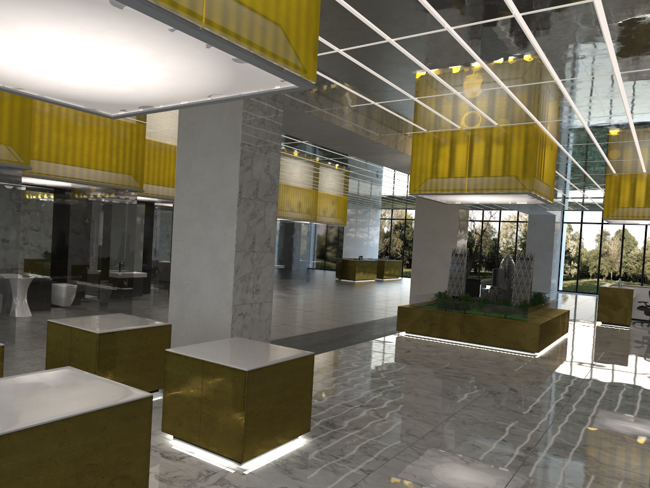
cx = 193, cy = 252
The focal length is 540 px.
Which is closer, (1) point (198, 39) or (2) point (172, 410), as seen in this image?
(1) point (198, 39)

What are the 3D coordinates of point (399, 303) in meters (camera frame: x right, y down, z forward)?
(9.54, 2.37, 25.10)

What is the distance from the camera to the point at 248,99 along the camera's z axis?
10035mm

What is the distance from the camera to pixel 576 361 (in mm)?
13465

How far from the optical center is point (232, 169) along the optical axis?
33.0ft

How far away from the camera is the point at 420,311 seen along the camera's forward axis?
1577cm

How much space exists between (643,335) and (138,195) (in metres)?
18.1

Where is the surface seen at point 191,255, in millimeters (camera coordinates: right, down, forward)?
(-40, 56, 10711)

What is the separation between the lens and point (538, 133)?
13923 mm

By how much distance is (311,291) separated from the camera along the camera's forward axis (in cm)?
2882

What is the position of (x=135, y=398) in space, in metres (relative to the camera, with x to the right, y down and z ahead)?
(-0.52, 1.29, 4.78)

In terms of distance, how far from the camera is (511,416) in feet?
28.4

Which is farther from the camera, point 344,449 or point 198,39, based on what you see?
point 344,449

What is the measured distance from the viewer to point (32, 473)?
4018 mm

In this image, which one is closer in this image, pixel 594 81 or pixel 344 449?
pixel 344 449

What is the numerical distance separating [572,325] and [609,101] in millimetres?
12408

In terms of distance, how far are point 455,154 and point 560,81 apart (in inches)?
179

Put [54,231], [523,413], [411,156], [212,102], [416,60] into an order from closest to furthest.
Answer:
[212,102], [523,413], [416,60], [411,156], [54,231]

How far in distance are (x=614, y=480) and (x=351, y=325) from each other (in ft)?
36.7

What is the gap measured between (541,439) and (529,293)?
9905 mm

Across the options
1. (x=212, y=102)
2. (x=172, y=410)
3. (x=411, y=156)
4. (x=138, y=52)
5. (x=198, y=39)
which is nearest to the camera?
(x=198, y=39)

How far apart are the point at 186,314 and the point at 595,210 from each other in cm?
3955

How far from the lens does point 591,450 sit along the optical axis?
7.35 metres
